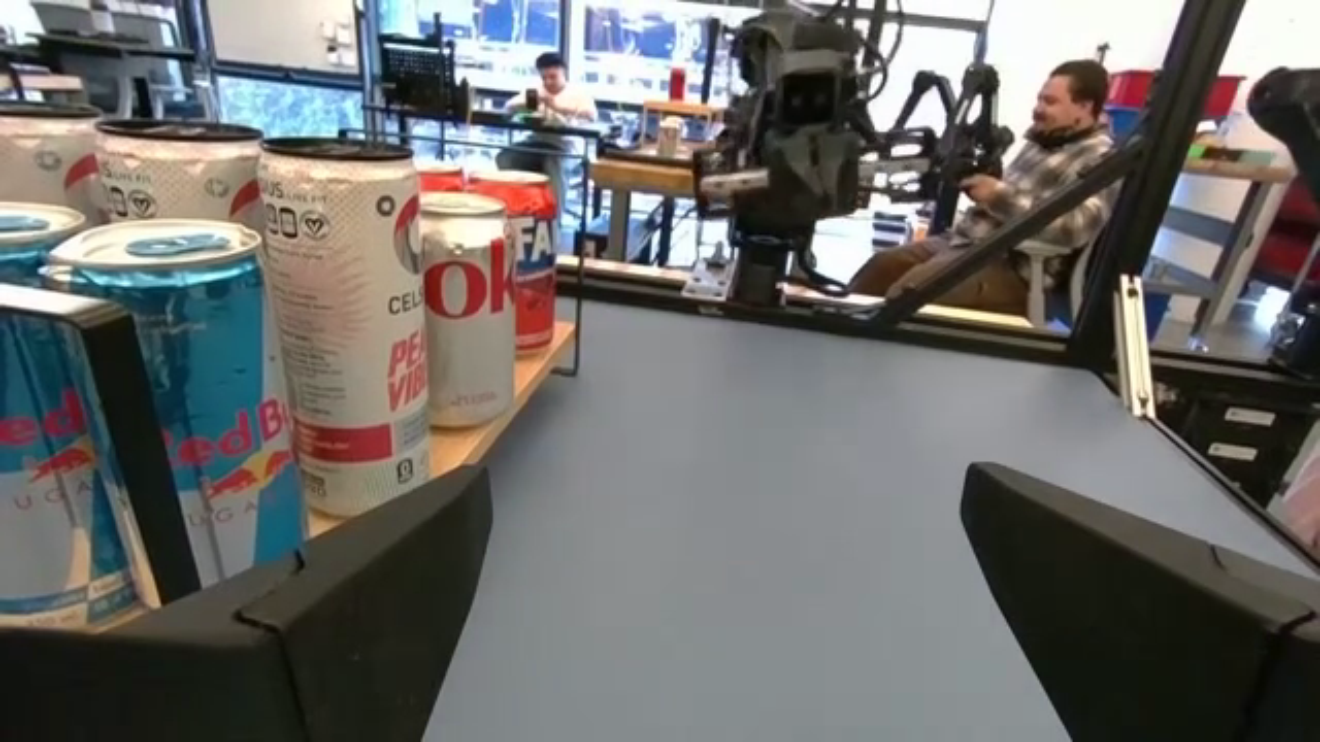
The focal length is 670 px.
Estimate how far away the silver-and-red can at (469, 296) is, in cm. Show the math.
True span ≈ 12.2 cm
Edges: (465, 195), (475, 423)
Span in the image = √((475 - 465)² + (423 - 195)²) = 228 px
Distance = focal length × true span / span in the image = 670 × 12.2 / 228 = 35.9 cm
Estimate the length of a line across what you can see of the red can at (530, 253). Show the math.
True span ≈ 12.3 cm
Edges: (506, 172), (554, 332)
Span in the image = √((554 - 506)² + (332 - 172)²) = 167 px
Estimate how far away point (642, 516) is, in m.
0.403
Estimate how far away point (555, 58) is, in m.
3.605
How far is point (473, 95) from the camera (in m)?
4.119
